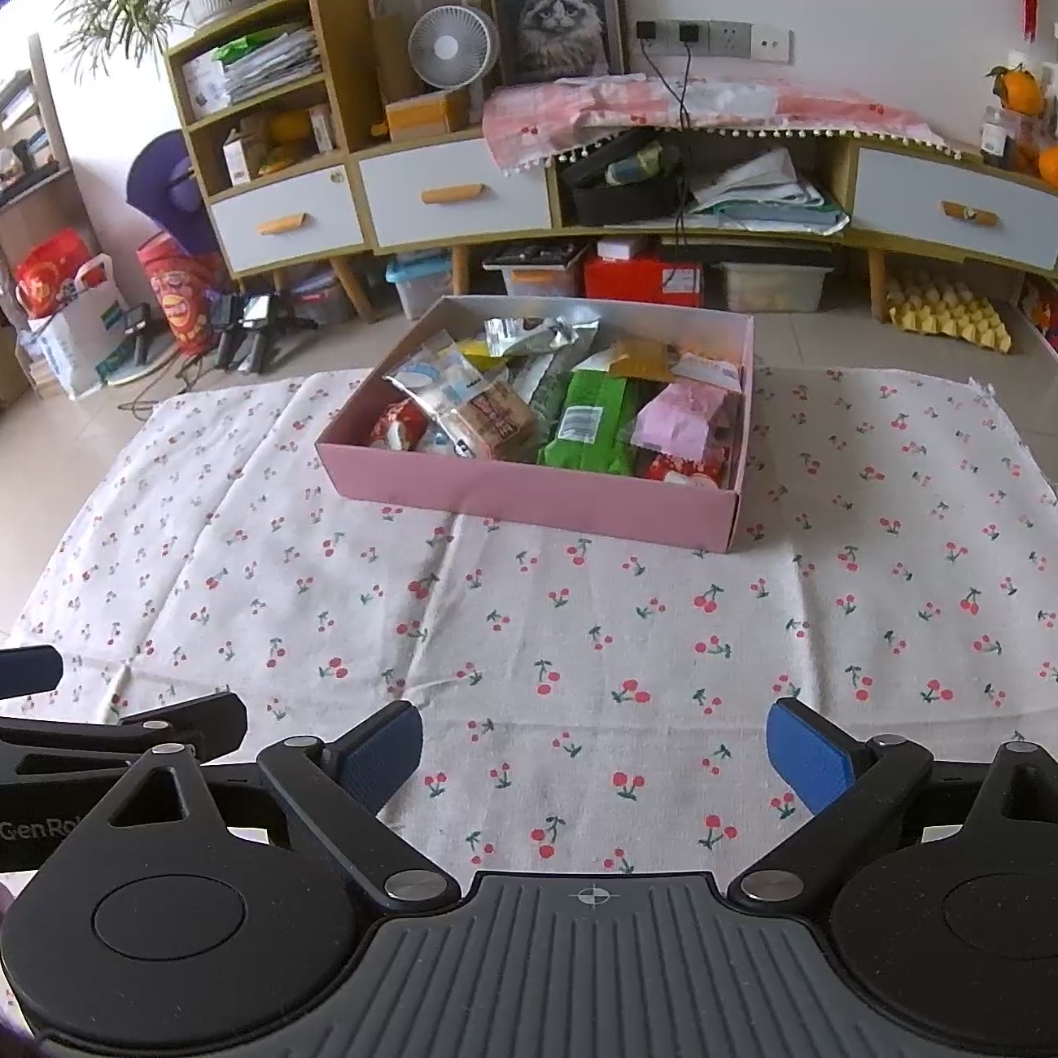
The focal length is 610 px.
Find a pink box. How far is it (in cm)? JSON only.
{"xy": [686, 516], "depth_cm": 30.7}
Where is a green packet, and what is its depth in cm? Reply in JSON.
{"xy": [601, 405], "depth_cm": 33.6}
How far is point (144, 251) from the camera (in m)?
1.049
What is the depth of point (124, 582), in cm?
33.9
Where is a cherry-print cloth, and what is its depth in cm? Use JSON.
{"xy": [908, 582], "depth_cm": 29.7}
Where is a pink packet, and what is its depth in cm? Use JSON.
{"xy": [673, 424], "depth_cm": 31.4}
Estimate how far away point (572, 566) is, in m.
0.323
